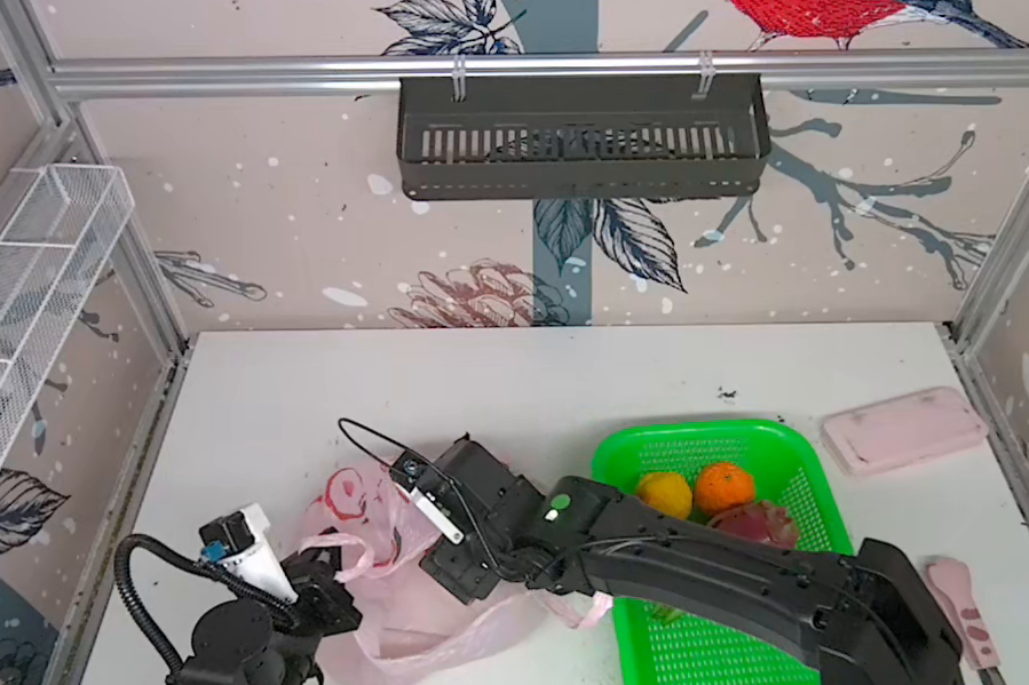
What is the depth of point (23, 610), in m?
0.93
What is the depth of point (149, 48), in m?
0.96
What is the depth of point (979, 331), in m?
1.26
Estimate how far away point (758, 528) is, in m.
0.93
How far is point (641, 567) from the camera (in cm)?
58.8
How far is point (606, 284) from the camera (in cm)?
124.1
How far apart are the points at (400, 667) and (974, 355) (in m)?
1.00
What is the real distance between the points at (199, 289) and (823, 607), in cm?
103.0
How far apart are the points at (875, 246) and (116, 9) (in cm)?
101.2
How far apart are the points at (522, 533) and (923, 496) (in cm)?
67.1
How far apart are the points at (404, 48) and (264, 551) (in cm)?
61.5
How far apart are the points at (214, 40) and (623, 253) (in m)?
0.59
